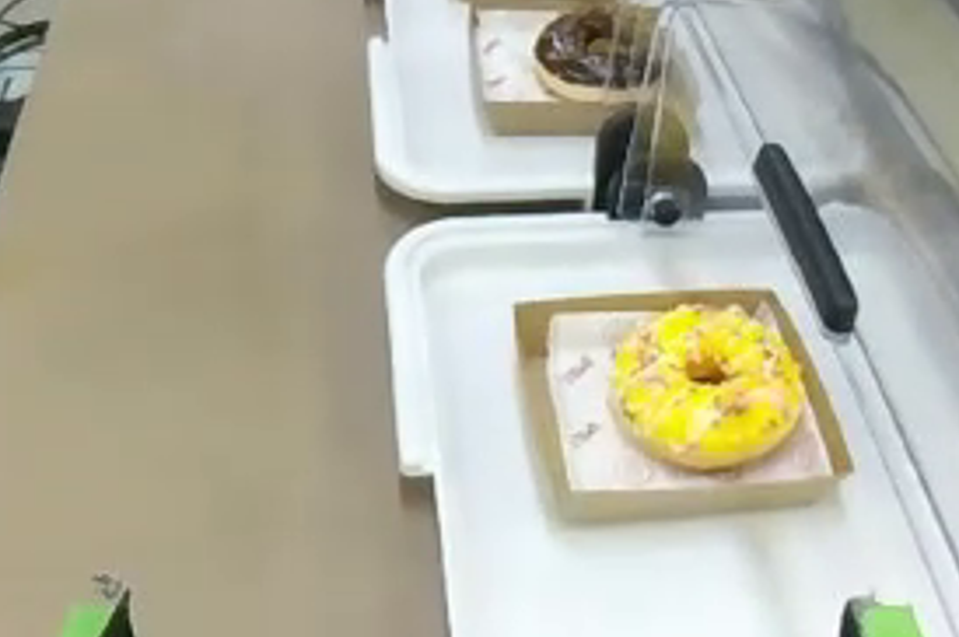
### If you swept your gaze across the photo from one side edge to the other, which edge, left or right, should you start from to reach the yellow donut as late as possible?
left

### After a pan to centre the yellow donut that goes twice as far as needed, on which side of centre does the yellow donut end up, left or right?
left

